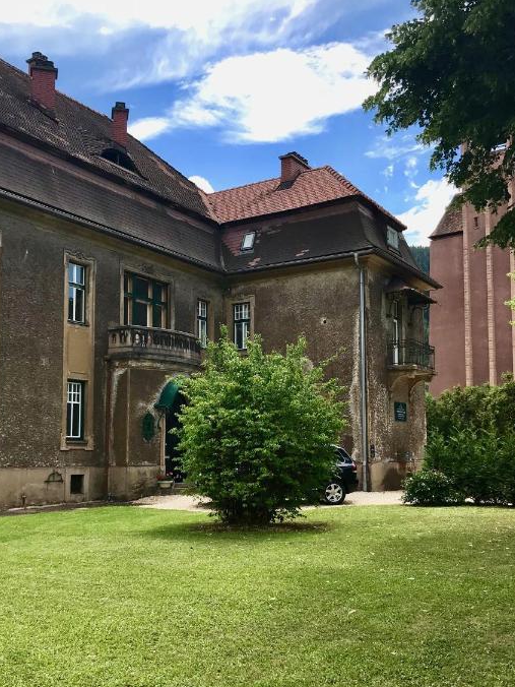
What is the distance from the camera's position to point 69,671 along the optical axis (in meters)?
4.60

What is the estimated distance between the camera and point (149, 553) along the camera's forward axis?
957 centimetres

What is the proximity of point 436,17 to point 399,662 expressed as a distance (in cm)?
987

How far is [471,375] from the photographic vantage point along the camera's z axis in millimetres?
47718

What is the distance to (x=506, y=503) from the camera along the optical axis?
1687 cm

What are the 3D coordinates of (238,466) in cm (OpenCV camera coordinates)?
(-35, 223, 1261)

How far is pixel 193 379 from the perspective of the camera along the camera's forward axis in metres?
13.9

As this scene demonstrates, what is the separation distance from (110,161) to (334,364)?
1110 centimetres

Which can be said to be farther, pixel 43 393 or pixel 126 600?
pixel 43 393

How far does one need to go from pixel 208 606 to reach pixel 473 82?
28.8 ft

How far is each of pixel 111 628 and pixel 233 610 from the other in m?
1.14

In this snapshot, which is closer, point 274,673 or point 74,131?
point 274,673

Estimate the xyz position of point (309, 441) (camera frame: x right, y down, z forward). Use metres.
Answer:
(0.96, 1.82, 12.93)

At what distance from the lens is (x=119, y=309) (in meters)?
23.5

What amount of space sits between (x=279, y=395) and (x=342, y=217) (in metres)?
15.5

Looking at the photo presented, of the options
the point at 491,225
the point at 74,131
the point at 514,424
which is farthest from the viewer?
the point at 491,225

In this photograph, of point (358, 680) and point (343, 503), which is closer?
point (358, 680)

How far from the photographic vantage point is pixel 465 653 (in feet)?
16.4

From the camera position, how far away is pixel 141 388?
22396 mm

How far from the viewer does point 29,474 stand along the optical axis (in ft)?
64.3

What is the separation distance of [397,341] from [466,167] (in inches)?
633

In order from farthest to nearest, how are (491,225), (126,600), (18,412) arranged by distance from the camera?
(491,225) → (18,412) → (126,600)

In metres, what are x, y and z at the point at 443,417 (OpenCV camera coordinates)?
(9.85, 3.91, 37.10)
